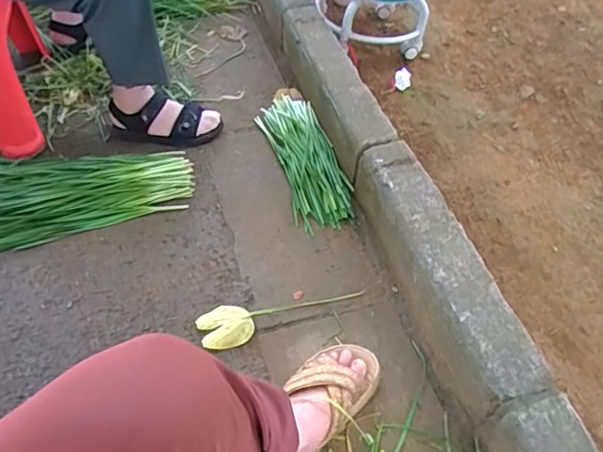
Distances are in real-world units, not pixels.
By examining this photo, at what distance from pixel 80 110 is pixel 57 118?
5.3 centimetres

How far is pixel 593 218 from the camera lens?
3.402ft

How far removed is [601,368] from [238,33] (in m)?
1.113

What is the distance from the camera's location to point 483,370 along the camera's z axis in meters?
0.713

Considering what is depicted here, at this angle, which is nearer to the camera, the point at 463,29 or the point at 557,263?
the point at 557,263

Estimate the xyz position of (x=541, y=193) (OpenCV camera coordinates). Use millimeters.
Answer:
(486, -66, 1076)

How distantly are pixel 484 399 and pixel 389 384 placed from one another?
147mm

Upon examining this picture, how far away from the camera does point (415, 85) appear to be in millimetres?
1260

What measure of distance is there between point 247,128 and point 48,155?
1.358ft

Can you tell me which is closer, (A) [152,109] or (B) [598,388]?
(B) [598,388]

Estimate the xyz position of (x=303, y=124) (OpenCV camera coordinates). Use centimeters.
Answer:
(0.4, -21.3, 112.0)

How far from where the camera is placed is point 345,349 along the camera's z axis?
2.588 ft

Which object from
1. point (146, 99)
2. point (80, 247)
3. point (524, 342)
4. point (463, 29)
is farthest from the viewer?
point (463, 29)

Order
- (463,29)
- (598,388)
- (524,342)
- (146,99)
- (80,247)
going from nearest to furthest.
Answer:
(524,342), (598,388), (80,247), (146,99), (463,29)

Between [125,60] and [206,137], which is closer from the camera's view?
[125,60]

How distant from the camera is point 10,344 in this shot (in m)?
0.816

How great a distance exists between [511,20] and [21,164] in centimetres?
129.3

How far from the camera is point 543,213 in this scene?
1044 mm

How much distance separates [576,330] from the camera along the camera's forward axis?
2.891 feet

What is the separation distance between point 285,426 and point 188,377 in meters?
0.240

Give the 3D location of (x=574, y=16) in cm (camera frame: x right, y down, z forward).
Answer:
(79.6, -61.1, 155.0)

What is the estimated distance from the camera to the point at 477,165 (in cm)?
111.1

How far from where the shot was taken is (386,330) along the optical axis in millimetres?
871
